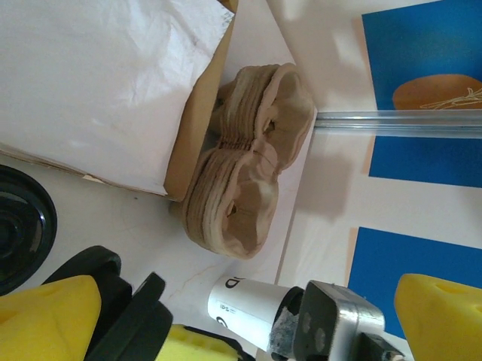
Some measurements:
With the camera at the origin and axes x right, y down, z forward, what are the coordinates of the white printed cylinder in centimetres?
(0.5, 15.5, 36.7)

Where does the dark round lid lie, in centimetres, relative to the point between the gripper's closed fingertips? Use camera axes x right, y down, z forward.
(-14.0, -0.6, 8.9)

